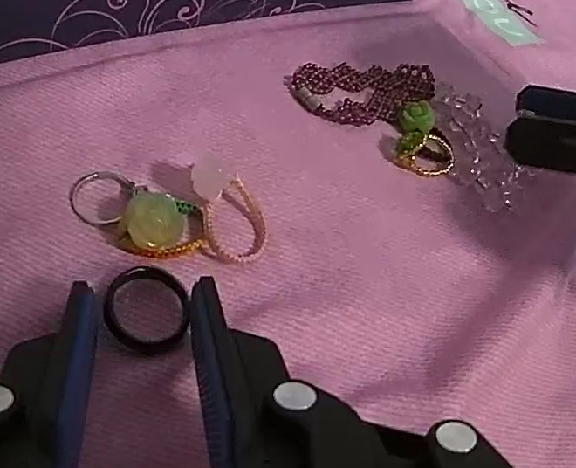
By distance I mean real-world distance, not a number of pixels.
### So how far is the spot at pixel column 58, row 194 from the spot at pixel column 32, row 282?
Roughly 29 mm

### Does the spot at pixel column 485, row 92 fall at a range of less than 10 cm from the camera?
No

